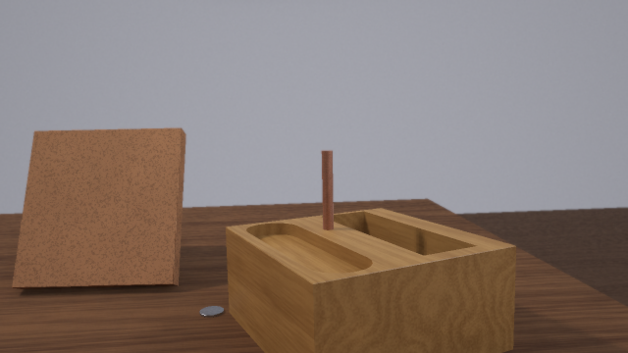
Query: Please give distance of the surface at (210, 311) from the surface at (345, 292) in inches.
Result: 7 inches.
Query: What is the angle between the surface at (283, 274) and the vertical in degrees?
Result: 0°.
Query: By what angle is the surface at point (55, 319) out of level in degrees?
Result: 0°.
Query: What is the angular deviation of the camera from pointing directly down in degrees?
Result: 83°.
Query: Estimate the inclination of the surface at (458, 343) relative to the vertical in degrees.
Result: 0°.
